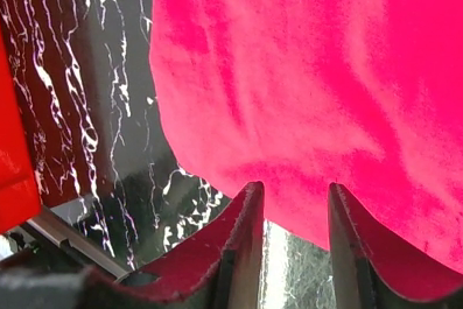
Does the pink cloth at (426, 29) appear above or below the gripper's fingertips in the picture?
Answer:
above
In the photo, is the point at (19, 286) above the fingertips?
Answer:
no
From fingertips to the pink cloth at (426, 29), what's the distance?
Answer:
about 0.085 m
